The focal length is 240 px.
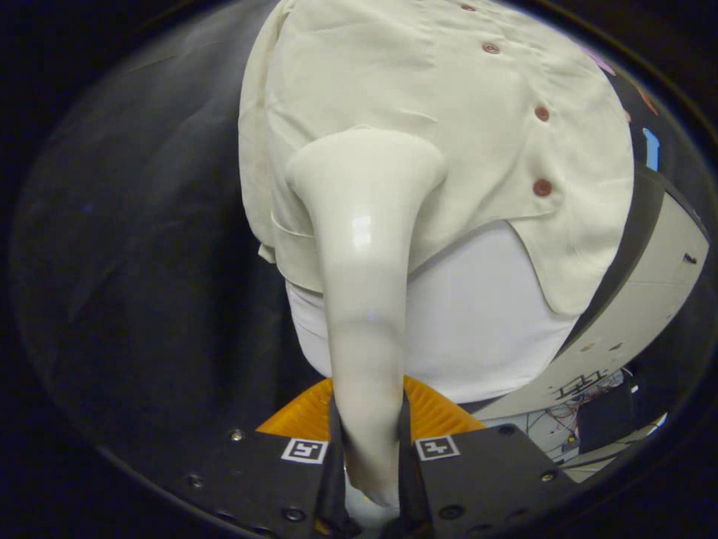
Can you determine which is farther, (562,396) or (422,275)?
(562,396)

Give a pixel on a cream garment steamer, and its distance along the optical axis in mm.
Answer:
(364, 262), 103 mm

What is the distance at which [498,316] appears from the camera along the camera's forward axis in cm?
20.9

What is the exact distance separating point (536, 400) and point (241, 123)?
858 millimetres

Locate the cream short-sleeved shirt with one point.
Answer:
(427, 97)

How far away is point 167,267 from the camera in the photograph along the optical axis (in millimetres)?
284

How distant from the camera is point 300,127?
15.7 cm

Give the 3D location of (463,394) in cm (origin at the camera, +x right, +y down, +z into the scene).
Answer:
(13.5, 18.9, 26.1)

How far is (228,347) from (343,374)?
41.1cm

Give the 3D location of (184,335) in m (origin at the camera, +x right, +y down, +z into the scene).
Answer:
(-0.307, 0.127, 0.332)

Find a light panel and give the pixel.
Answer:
(636, 299)

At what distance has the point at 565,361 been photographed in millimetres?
313

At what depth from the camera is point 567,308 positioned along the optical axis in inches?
7.11

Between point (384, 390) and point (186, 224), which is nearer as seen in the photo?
point (384, 390)

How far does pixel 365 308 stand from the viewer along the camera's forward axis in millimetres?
101

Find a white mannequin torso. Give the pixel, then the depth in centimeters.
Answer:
(479,322), 21.7 centimeters

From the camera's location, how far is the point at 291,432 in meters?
0.078

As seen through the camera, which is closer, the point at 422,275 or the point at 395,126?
the point at 395,126

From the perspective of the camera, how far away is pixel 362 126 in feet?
0.501

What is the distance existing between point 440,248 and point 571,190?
13.7 cm

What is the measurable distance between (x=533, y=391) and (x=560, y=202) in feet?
1.694
